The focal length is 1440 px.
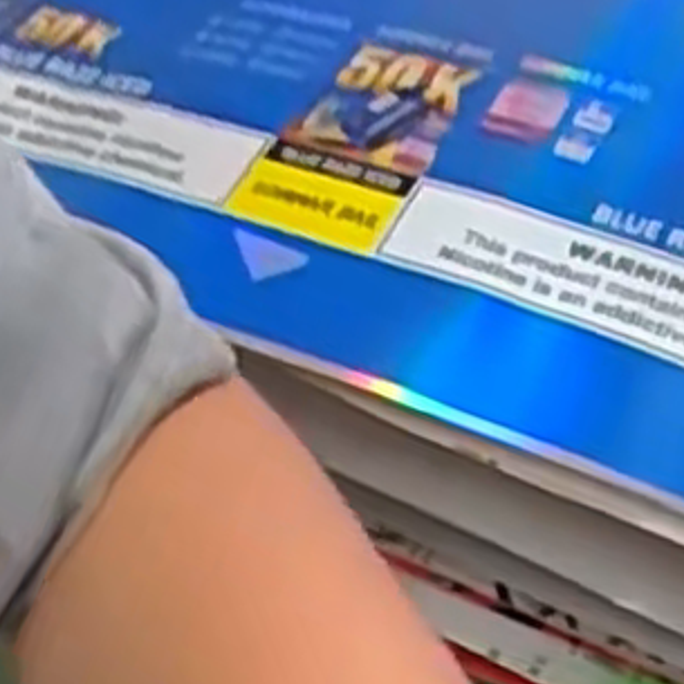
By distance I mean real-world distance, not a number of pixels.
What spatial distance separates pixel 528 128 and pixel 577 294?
79 millimetres

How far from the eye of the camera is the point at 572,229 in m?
0.493

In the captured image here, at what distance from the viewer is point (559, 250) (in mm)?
490

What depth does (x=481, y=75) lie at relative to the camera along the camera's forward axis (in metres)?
0.549

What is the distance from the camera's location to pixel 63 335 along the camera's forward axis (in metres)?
0.324

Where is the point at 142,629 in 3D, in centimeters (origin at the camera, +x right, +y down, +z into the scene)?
(-4.4, 6.4, 32.6)

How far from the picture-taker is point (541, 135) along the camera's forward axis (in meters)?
0.524

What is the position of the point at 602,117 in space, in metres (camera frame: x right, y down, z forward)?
(0.096, -0.083, 0.527)

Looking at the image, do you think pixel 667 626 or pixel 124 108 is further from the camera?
pixel 124 108

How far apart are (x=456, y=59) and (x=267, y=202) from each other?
9.9 centimetres

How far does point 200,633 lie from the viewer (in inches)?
12.34

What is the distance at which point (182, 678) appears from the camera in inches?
12.38

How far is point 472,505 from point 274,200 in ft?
0.429

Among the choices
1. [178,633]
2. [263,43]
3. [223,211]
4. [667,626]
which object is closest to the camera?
[178,633]

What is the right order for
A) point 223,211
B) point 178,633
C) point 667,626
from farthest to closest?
point 223,211 → point 667,626 → point 178,633

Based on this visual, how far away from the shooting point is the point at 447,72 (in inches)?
21.65

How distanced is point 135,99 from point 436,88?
0.383 feet

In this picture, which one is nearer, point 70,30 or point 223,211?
point 223,211

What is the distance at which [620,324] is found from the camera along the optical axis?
1.555 ft

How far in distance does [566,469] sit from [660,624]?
65 millimetres

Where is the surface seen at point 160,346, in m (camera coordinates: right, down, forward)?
(-0.043, 0.001, 0.349)

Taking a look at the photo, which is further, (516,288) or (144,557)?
(516,288)

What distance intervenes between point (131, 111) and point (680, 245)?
217 millimetres
